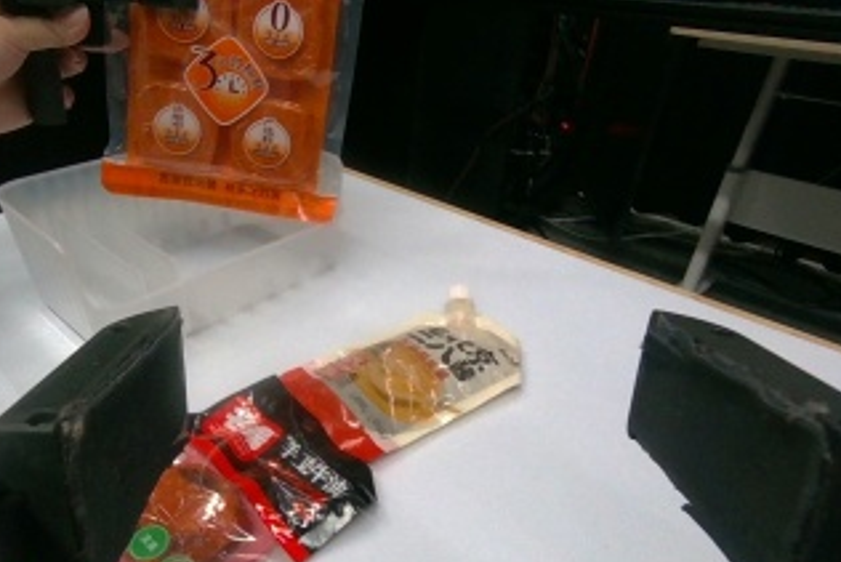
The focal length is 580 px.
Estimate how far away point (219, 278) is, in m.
0.417
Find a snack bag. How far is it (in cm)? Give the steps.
Location: (227, 102)
Edge pixels: (111, 82), (343, 110)
Apparent size = √((343 − 111)² + (110 − 82)²) = 234 px
Real size ≈ 17.4 cm
Distance = focal length × real size / apparent size = 580 × 17.4 / 234 = 43.1 cm
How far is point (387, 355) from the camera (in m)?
0.380
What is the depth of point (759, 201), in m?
1.513
